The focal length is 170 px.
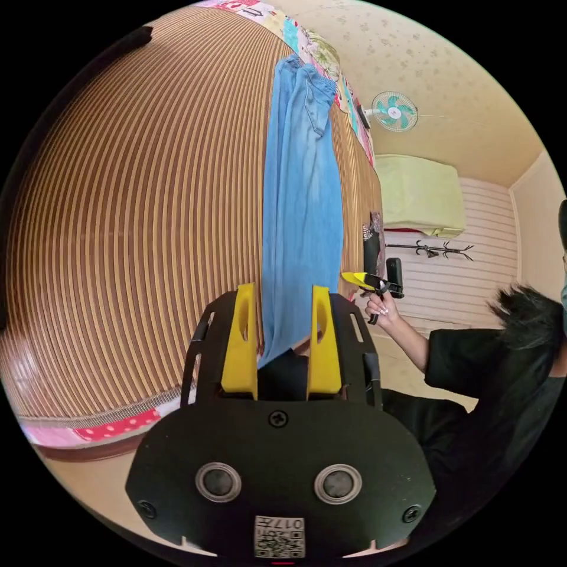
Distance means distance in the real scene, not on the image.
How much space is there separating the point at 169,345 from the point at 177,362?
24mm

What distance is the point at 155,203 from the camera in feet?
0.38

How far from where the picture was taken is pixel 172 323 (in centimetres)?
14.6

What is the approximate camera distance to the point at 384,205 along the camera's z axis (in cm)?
176.5

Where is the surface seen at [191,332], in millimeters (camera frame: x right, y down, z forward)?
(-107, 49, 162)

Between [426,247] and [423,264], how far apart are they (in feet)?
0.86

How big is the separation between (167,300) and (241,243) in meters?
0.11

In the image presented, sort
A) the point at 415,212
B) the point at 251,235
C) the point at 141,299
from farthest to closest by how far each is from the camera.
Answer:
the point at 415,212 → the point at 251,235 → the point at 141,299

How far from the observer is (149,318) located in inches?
4.95

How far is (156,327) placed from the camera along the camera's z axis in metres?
0.13

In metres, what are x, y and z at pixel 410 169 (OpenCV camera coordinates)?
(1.543, -1.493, 1.400)

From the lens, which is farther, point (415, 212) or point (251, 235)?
point (415, 212)

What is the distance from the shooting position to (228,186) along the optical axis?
177 millimetres

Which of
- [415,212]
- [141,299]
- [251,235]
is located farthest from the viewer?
[415,212]

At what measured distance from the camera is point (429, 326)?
2.02m

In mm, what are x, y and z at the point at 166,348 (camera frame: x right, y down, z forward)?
(-126, 62, 140)

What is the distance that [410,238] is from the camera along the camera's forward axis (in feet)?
6.33

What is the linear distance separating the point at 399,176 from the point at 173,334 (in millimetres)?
2521

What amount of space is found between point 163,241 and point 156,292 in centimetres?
4.9

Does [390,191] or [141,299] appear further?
[390,191]

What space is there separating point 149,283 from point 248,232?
13.8cm

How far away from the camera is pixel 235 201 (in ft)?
0.62
